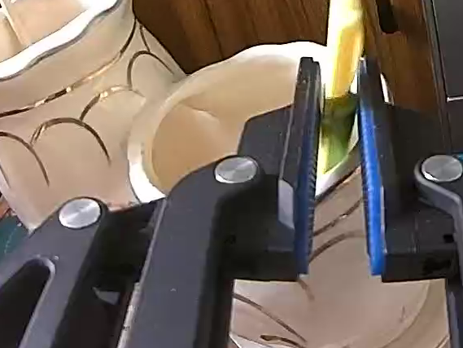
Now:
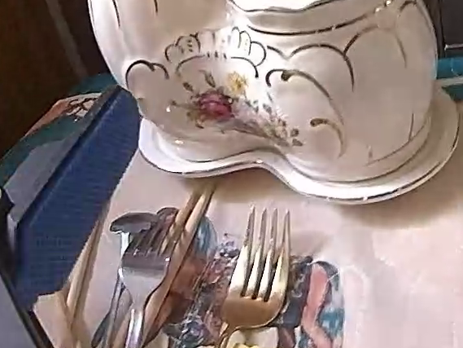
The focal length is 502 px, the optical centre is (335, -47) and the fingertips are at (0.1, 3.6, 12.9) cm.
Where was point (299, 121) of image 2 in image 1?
[246, 331]
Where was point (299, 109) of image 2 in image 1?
[244, 324]
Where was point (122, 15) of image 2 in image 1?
[9, 178]
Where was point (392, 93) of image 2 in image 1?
[371, 302]
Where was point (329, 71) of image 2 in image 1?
[278, 295]
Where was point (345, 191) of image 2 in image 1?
out of view
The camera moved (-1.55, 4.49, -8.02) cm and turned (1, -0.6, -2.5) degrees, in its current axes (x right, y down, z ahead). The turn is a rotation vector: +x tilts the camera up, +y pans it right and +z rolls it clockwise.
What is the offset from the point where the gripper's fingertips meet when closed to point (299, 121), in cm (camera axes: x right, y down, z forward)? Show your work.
Match in image 1: (246, 331)
Lens distortion: too large to triangulate
Estimated depth ≈ 19.4 cm
Right of the camera ≈ -1.4 cm
Down from the camera ≈ 6.8 cm
From the fingertips = (right, down, depth) - fingertips = (-1.4, 6.8, 19.4) - (0.1, 3.6, 12.9) = (-1.5, 3.2, 6.5) cm
If I closed now, would that point be between the fingertips? no
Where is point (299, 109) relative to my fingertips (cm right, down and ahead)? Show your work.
Match in image 1: (244, 324)
Lens distortion: too large to triangulate
Estimated depth ≈ 19.2 cm
Right of the camera ≈ -1.4 cm
Down from the camera ≈ 6.2 cm
From the fingertips = (right, down, depth) - fingertips = (-1.4, 6.2, 19.2) - (0.1, 3.6, 12.9) = (-1.5, 2.6, 6.3) cm
If I closed now, would that point be between the fingertips? no
